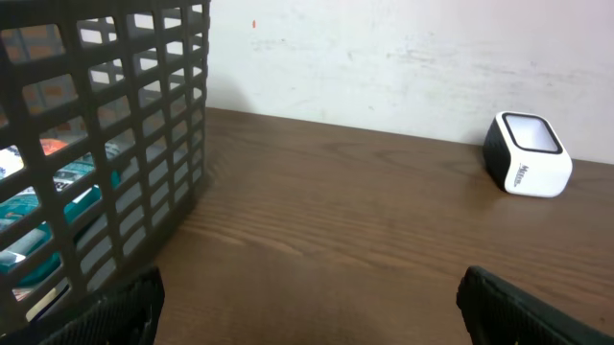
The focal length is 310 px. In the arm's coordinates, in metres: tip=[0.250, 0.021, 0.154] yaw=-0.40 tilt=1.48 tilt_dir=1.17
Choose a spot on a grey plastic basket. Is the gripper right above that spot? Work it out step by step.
Grey plastic basket: at (86, 70)
Going straight down, the gripper lands: below the image
Offset right in the image ~ -0.116 m
Offset up in the image ~ 0.095 m
Image right, in the arm's axes = (cos(yaw), sin(yaw)) = (cos(-0.40), sin(-0.40)) = (0.921, -0.389)
Image up, in the arm's axes = (-sin(yaw), cos(yaw)) = (0.389, 0.921)
Move = offset right * image right + offset up * image up = -0.116 * (0.921, -0.389) + 0.095 * (0.389, 0.921) = (-0.070, 0.133) m
Target = tip + move = (0.250, 0.021) + (-0.070, 0.133) = (0.180, 0.154) m
Length of the move = sqrt((-0.070)**2 + 0.133**2) = 0.150 m
Lined up (within 0.02 m)? 0.150 >= 0.02, so no
